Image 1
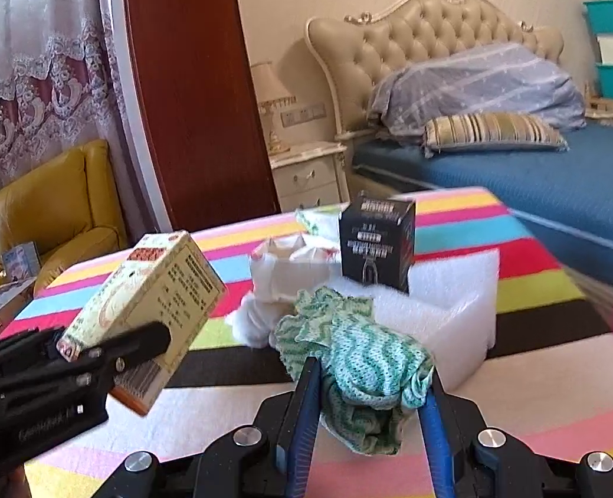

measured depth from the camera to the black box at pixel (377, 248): 8.6 in.
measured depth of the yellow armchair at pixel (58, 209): 55.1 in.
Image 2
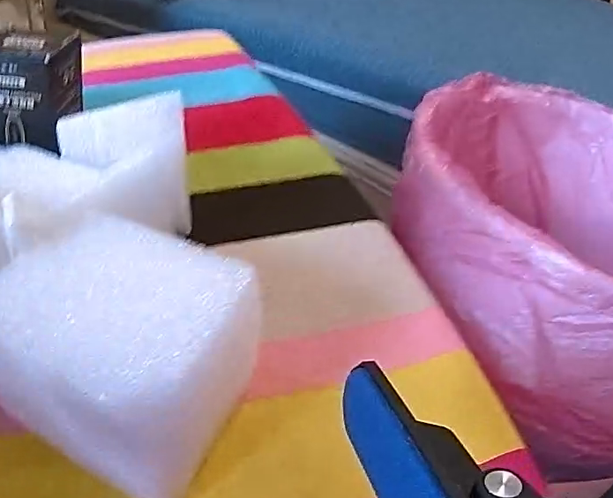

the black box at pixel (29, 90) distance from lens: 8.0 in.
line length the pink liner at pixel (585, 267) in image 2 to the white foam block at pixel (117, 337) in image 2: 6.8 in.
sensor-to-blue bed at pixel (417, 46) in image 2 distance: 36.9 in.
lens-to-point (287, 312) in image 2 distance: 8.3 in.
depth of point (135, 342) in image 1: 6.6 in.
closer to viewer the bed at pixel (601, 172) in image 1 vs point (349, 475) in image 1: Point (349, 475) in image 1.
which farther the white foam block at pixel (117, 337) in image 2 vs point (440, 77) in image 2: Point (440, 77) in image 2.
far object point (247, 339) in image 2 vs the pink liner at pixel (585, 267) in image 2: The pink liner at pixel (585, 267) in image 2.
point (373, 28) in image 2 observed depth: 40.2 in.
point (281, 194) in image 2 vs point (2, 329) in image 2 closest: Point (2, 329) in image 2.
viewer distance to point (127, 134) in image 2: 8.0 in.
